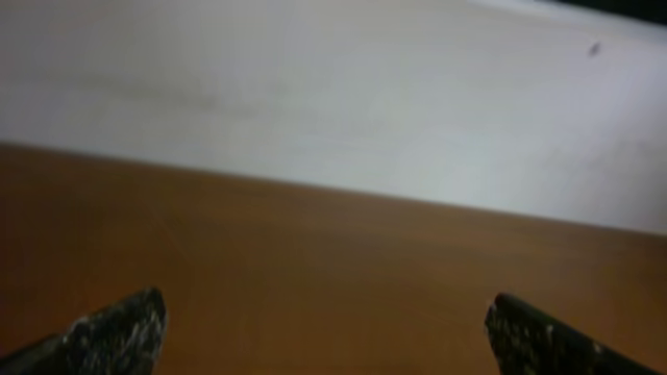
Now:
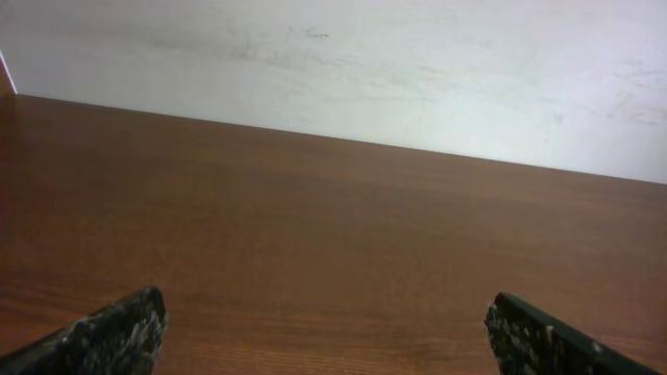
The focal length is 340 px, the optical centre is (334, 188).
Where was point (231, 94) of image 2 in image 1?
[204, 143]
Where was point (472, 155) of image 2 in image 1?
[435, 200]
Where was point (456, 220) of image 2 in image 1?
[419, 267]
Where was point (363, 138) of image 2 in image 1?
[332, 184]
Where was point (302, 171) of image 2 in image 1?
[272, 220]
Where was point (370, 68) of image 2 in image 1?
[338, 121]
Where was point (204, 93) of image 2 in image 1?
[178, 142]
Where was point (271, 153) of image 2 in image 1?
[242, 202]
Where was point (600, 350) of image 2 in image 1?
on the gripper
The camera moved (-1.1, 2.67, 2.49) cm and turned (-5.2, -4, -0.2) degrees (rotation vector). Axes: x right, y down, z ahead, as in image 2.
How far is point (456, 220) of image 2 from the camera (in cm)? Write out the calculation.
In image 1: (419, 267)
Lens distortion: small
Corrected for the turn = (419, 267) rotated by (5.2, 4, 0.2) degrees = (443, 237)
Disparity in y = 237 - 220 = 17 px
Pixels from centre = 237 - 188 = 49 px
Depth = (focal length * move down - pixels from centre * move ahead) / disparity = (340 * 2.67 - 49 * 2.49) / 17 = (907.8 - 122.01) / 17 = 785.79 / 17 = 46.2 cm
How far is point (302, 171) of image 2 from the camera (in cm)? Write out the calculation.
In image 1: (272, 220)
Lens distortion: small
Corrected for the turn = (272, 220) rotated by (5.2, 4, 0.2) degrees = (296, 189)
Disparity in y = 189 - 171 = 18 px
Pixels from centre = 189 - 188 = 1 px
Depth = (focal length * move down - pixels from centre * move ahead) / disparity = (340 * 2.67 - 1 * 2.49) / 18 = (907.8 - 2.49) / 18 = 905.31 / 18 = 50.3 cm
